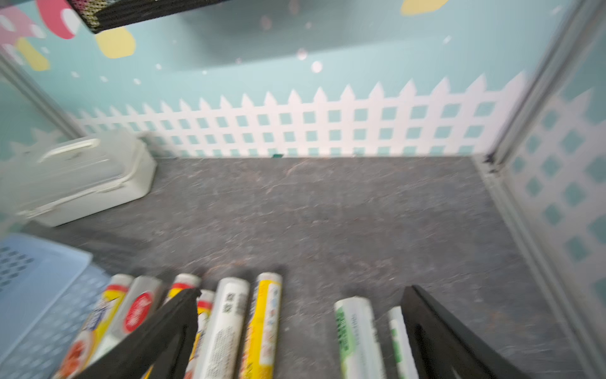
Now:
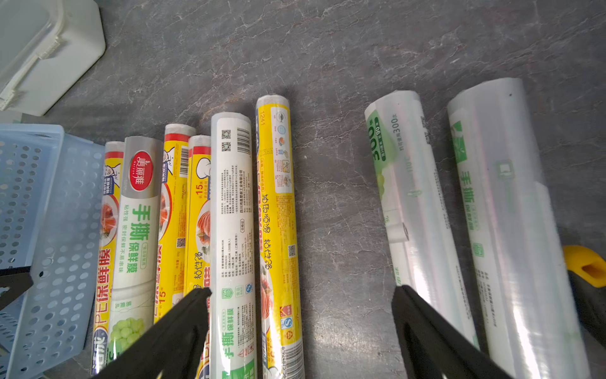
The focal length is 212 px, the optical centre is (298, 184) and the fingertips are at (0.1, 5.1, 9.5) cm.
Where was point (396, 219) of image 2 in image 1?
out of view
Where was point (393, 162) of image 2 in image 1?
[353, 353]
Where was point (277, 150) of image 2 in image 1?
[267, 321]
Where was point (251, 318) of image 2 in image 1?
out of view
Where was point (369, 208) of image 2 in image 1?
out of view
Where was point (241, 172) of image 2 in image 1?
[233, 334]
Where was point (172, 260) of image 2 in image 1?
out of view
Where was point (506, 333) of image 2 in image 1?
out of view
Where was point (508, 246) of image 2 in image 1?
out of view
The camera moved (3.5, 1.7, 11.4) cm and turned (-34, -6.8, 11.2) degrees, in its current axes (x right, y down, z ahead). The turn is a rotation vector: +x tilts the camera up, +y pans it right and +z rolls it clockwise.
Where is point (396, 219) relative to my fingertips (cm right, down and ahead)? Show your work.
Match in image 1: out of view, so can't triangulate
Estimated depth ≈ 17.5 cm
Right of the camera ≈ 8.1 cm
Down from the camera ≈ 2.7 cm
From the fingertips = (right, down, depth) − fingertips = (8.1, 2.7, 17.5) − (0.1, 5.1, 9.5) = (8.0, -2.4, 8.0) cm
Would the fingertips close on that exact spot? no
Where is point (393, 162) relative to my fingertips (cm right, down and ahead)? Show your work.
Match in image 1: (353, 353)
Lens distortion: small, but non-square pixels can throw off triangulation
Estimated depth ≈ 18.2 cm
Right of the camera ≈ 8.2 cm
Down from the camera ≈ -1.7 cm
From the fingertips = (right, down, depth) − fingertips = (8.2, -1.7, 18.2) − (0.1, 5.1, 9.5) = (8.1, -6.8, 8.7) cm
Would the fingertips close on that exact spot? no
